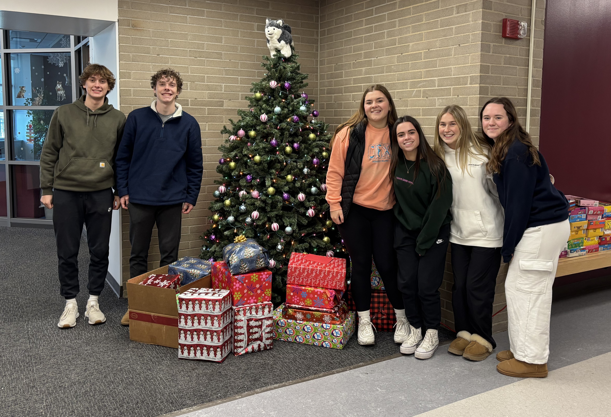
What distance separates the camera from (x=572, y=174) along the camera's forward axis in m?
4.18

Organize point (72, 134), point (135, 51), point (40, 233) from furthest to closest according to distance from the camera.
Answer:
point (40, 233)
point (135, 51)
point (72, 134)

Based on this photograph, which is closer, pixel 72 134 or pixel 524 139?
pixel 524 139

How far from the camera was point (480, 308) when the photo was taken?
313 centimetres

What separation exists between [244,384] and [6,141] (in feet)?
21.4

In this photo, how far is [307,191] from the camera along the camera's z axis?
385cm

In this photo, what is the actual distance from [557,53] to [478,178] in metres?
1.54

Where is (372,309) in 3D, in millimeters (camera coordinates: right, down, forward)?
(473, 709, 3602)

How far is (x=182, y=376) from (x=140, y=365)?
0.99 ft

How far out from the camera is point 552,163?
4.01 meters

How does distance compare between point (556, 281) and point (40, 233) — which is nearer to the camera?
point (556, 281)

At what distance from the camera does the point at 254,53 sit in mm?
4605

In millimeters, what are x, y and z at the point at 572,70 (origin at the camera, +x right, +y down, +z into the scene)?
(2073, -1067, 3982)

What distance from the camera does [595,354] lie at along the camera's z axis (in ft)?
10.7

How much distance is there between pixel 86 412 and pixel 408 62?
3.11 m

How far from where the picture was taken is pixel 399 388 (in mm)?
2773

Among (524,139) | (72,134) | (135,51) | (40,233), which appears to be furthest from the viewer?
(40,233)

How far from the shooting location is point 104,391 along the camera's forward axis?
2.70 meters

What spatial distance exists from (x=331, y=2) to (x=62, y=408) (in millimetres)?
3891

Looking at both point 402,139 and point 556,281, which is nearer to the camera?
point 402,139

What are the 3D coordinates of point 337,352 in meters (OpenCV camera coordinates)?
(0.20, 0.91, 3.24)

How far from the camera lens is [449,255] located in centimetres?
360

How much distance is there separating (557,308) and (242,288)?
8.67 feet
